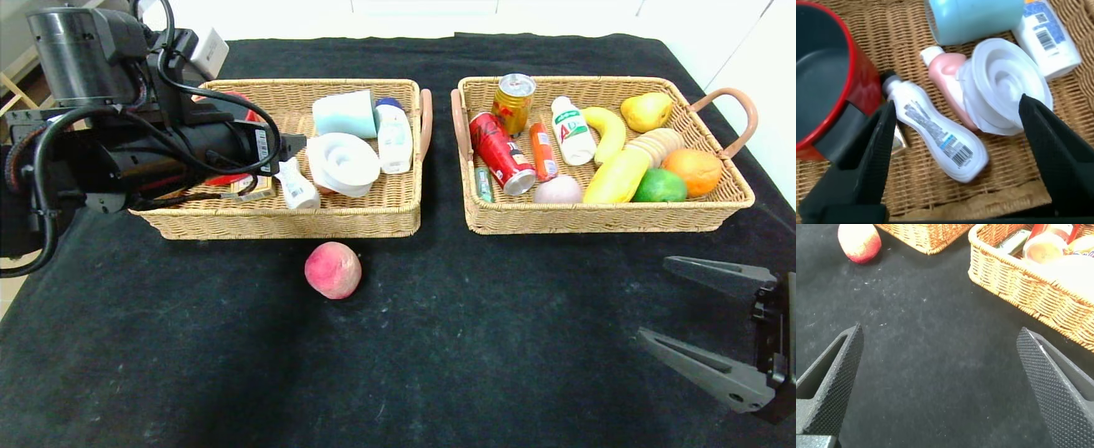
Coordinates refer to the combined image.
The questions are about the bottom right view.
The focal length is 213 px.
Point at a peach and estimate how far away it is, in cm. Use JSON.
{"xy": [859, 241], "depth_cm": 35.3}
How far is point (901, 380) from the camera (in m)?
0.266
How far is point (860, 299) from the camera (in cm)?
35.1
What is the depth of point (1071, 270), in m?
0.235
